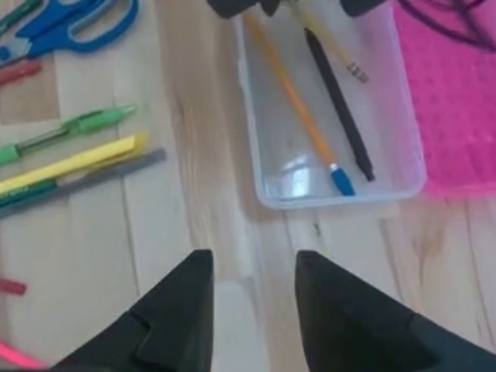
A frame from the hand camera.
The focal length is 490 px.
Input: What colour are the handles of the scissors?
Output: The scissors' handles are blue.
Input: In image terms, is the spot near 298,103 left of the end effector?
Output: nope
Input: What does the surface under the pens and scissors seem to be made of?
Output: It seems to be made of wood.
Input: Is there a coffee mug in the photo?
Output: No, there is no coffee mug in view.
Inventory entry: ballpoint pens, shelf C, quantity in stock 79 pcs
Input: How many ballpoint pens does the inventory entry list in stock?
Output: 79 pcs
Input: Along the approach vector, what's the offset from the TCP to the black pen near 341,103? Roughly is fine.
Output: 317 millimeters
